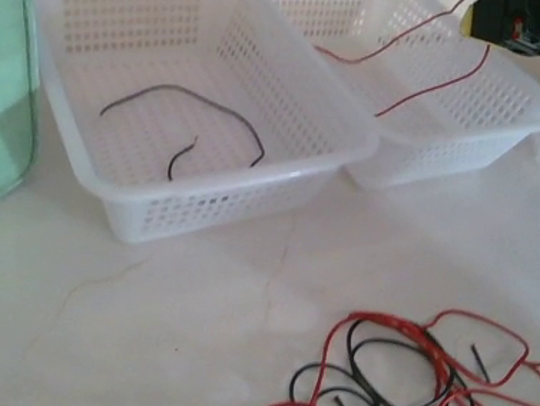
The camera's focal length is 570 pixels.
depth from camera for point column 374, row 144
I need it in cm. No need to be exact. Digits only.

49

depth from camera for point column 252, row 277
I need it in cm. No need to be exact. Digits only.

49

depth from camera for point column 102, row 291
I need it in cm. No need to be exact. Digits only.

45

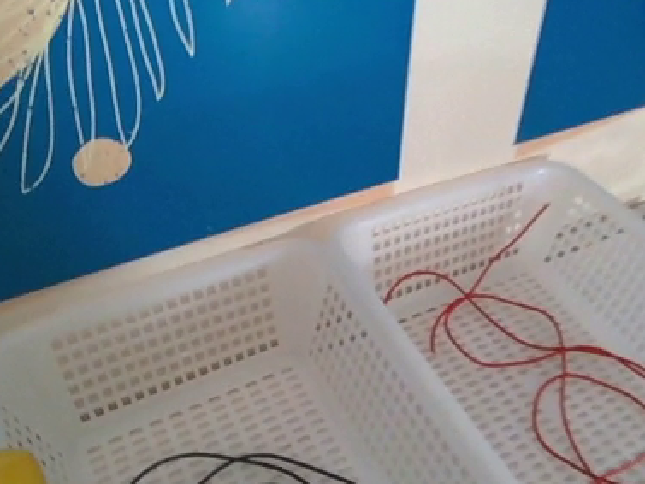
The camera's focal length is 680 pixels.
depth from camera for point column 366, row 471
I need it in cm. No need to be exact. Digits only.

50

depth from camera for point column 19, row 43
I need it in cm. No need to be exact. Digits only.

37

depth from camera for point column 214, row 421
I need it in cm. No need to be exact. Digits only.

53

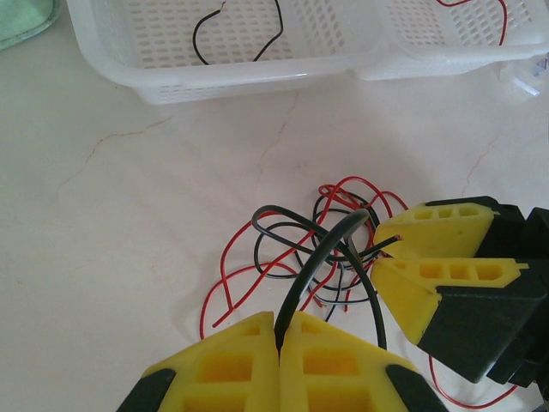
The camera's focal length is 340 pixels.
depth from camera for point column 40, row 392
I need it in cm. No need to be exact. Digits only.

26

depth from camera for point column 105, row 334
I need it in cm. No need to be exact. Digits only.

28

depth from camera for point column 425, row 51
I need it in cm. No need to be exact. Digits only.

32

